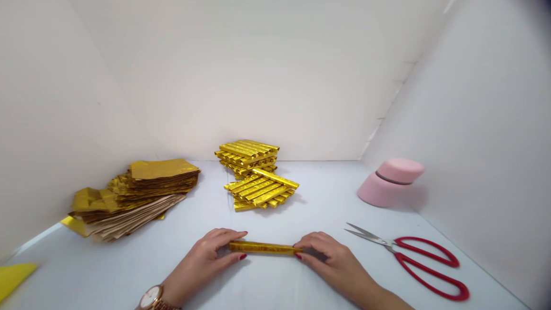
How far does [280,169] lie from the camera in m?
0.574

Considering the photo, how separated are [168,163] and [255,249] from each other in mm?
415

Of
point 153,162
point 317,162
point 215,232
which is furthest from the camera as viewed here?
point 317,162

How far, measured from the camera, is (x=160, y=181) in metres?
0.351

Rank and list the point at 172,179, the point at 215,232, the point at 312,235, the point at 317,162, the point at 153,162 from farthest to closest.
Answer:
the point at 317,162 > the point at 153,162 > the point at 172,179 > the point at 312,235 > the point at 215,232

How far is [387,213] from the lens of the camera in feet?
1.423

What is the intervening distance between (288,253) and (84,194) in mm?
482

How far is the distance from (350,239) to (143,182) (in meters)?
0.509

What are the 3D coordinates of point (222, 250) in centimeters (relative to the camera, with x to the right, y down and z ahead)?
(-10.1, 24.0, 26.5)

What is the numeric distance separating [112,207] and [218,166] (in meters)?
0.319

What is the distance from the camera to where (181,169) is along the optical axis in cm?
42.0

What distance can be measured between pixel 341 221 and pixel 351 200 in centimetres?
9.9

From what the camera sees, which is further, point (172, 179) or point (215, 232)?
point (172, 179)

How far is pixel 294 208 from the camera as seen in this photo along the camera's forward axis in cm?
40.1

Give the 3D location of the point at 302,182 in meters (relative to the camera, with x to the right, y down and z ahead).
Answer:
(0.082, 0.121, 0.509)

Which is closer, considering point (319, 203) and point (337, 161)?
point (319, 203)

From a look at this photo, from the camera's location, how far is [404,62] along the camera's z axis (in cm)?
50.1

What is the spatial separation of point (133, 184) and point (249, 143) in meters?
0.360

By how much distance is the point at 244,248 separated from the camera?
0.884 feet

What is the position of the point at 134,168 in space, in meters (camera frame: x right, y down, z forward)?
(-0.421, 0.053, 0.371)

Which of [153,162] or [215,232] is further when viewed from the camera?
[153,162]

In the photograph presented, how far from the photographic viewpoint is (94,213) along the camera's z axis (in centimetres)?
22.6

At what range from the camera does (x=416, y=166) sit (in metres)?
0.374
